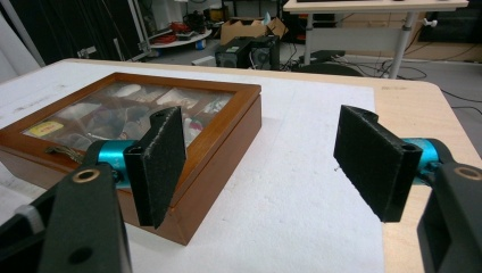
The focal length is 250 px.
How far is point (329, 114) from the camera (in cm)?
36.5
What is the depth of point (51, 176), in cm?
25.0
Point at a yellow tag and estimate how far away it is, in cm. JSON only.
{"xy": [47, 127], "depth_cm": 29.4}
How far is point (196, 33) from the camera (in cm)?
300.1
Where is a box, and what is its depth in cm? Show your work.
Position in the image: (240, 26)
Opposite edges: (221, 32), (283, 24)
Span in pixels = √((283 - 221)² + (32 - 24)²) = 63 px
True span ≈ 64.8 cm
Distance from the camera = focal length × true span / span in pixels = 250 × 64.8 / 63 = 257.1 cm
